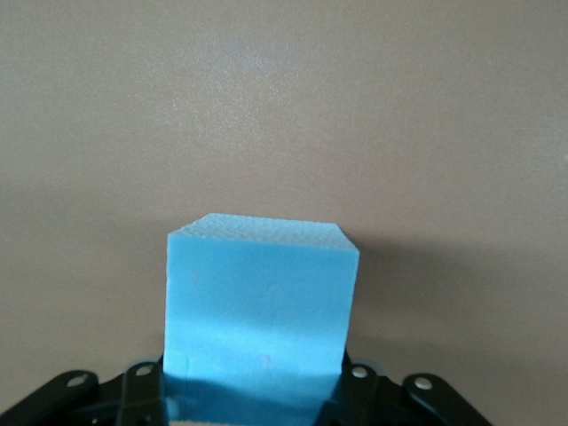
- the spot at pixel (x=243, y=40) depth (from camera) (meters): 0.157
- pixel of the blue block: (x=261, y=311)
